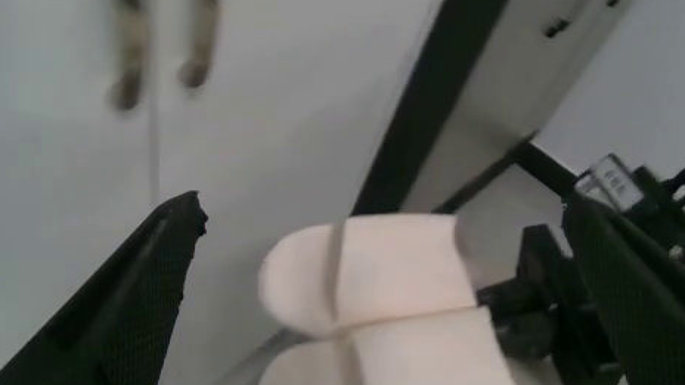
(1) For this image, determine the depth of the spot at (665, 49). Roughly is fine.
Solution: approx. 92 cm
(2) Kindly provide the distance between the spot at (622, 61) and the spot at (668, 42). Roughly is fine.
Solution: approx. 8 cm
(3) Compute the depth of the spot at (684, 12) in camera coordinates. Roughly is fine.
Solution: approx. 88 cm
(4) What's the as-the-crow-flies distance from the spot at (665, 49) to the spot at (684, 12)? Roughly is fine.
Solution: approx. 7 cm
(5) Could you estimate how far the spot at (668, 42) is from the camera? Roughly is fine.
Solution: approx. 91 cm
(6) Estimate the camera's range to the spot at (451, 241). Roughly is fine.
Solution: approx. 32 cm
